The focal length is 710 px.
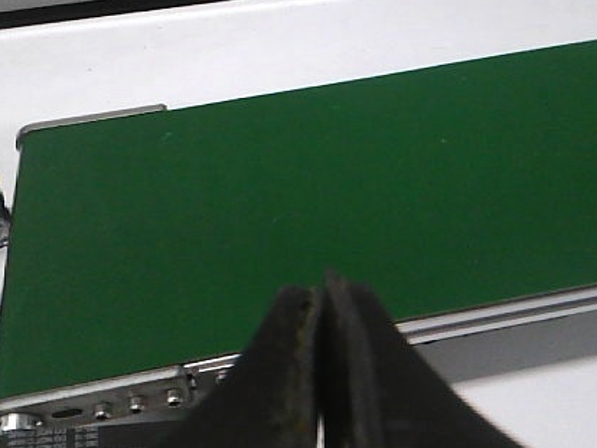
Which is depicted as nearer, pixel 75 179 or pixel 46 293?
pixel 46 293

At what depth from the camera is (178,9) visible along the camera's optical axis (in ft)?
1.79

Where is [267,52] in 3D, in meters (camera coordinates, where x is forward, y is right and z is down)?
(0.510, -0.023, -0.125)

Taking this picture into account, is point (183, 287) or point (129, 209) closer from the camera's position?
point (183, 287)

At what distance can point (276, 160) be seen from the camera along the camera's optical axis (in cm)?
35.6

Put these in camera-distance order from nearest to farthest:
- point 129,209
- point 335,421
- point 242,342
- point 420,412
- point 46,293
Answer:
1. point 420,412
2. point 335,421
3. point 242,342
4. point 46,293
5. point 129,209

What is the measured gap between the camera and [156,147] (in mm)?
366

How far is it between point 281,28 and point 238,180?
0.22 metres

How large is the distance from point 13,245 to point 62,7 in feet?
0.91

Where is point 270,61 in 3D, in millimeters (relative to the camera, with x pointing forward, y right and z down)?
(505, -20, -118)

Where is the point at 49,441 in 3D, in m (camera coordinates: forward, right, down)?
(0.282, -0.095, 0.083)

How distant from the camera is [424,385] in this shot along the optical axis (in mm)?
84

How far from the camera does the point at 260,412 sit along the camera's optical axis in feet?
0.26

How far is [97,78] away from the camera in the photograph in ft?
1.65

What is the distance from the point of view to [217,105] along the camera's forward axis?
15.00 inches

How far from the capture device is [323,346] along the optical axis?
112 mm

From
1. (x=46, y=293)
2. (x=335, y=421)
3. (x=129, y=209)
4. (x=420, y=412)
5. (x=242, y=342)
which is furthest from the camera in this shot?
(x=129, y=209)

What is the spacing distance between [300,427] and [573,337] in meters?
0.29

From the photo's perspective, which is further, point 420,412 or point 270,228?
point 270,228

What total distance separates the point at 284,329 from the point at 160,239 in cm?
24.0

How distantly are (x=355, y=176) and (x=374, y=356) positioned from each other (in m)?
0.26

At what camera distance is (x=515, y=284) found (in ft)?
1.00

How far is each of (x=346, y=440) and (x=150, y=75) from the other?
43.9 centimetres
